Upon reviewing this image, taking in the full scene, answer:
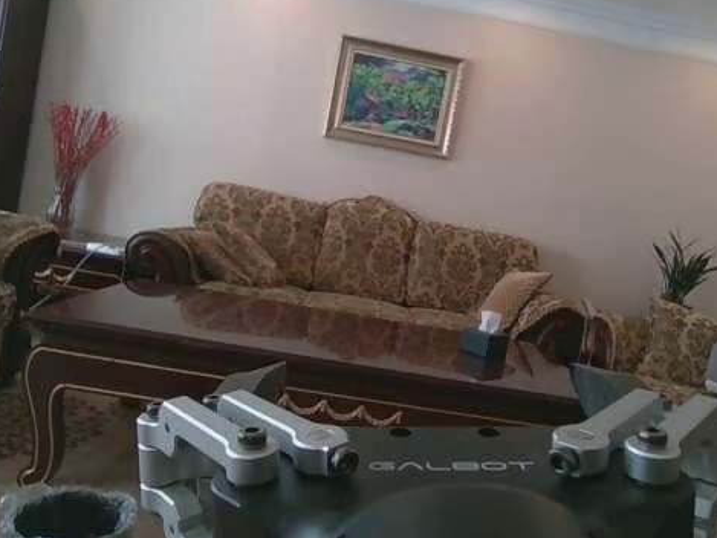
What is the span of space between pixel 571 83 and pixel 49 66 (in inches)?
128.64

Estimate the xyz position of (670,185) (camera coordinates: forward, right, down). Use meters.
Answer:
(3.749, 2.043, -0.545)

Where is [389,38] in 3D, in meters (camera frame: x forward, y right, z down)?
(3.699, 0.195, -1.455)

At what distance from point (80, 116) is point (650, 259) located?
3676mm

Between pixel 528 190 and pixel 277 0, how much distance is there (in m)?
1.981

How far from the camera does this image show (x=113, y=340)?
170.8 centimetres

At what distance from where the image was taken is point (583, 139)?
373.5 centimetres

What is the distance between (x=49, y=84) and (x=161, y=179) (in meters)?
0.889

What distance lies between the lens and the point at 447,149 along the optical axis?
3736 mm

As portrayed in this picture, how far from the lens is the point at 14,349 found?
245.6cm

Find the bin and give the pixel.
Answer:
(63, 537)

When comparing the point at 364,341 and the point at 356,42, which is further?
the point at 356,42

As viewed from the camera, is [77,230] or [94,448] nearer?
[94,448]

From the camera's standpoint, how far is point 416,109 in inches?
146.79

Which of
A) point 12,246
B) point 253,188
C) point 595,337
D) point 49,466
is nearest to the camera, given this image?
point 49,466

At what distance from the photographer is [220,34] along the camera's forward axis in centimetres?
371.0

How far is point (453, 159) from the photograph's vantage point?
3762 mm

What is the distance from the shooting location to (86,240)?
3336 mm
